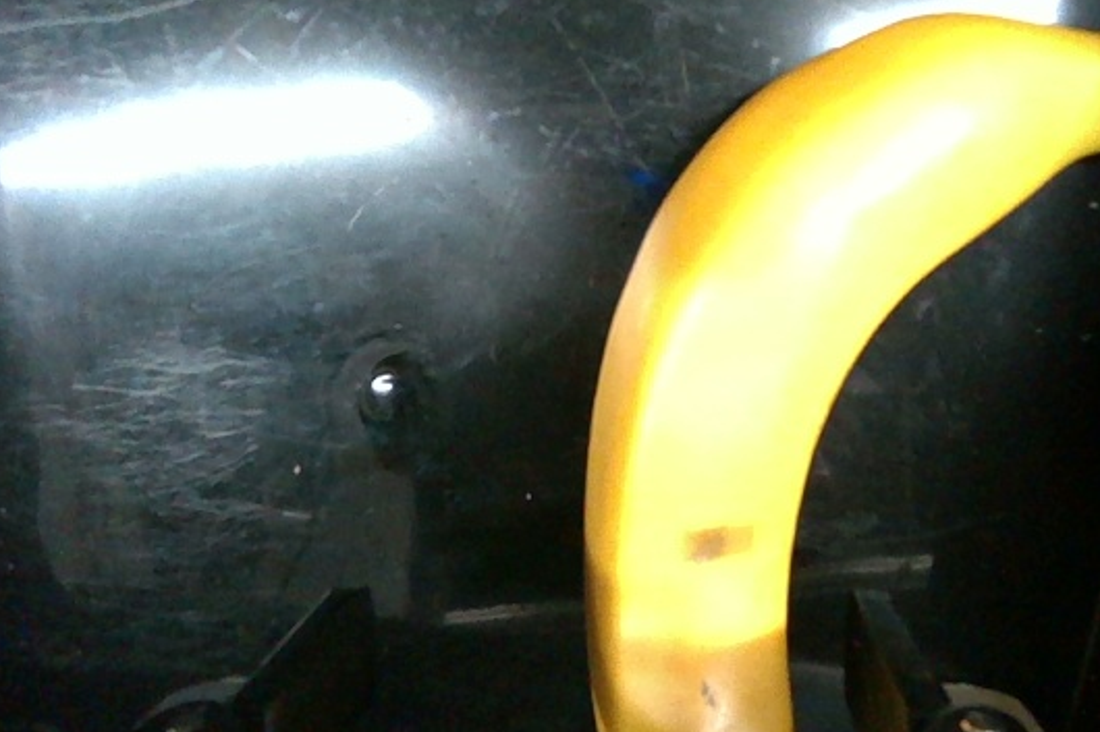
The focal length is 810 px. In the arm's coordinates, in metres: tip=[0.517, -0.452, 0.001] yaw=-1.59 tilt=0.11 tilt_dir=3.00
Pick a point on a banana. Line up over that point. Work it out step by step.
Banana: at (758, 424)
Going straight down, the gripper lands at: (609, 634)
Error right in the image ~ 0.026 m
Error up in the image ~ 0.056 m
Image right, in the arm's axes = (cos(yaw), sin(yaw)) = (cos(-1.59), sin(-1.59)) = (-0.019, -1.000)
Image up, in the arm's axes = (-sin(yaw), cos(yaw)) = (1.000, -0.019)
Move = error right * image right + error up * image up = 0.026 * (-0.019, -1.000) + 0.056 * (1.000, -0.019) = (0.056, -0.027) m
New position = tip + move = (0.517, -0.452) + (0.056, -0.027) = (0.573, -0.479) m
Distance to move = sqrt(0.056**2 + (-0.027)**2) = 0.062 m
Lined up already (within 0.02 m)? 0.062 >= 0.02, so no
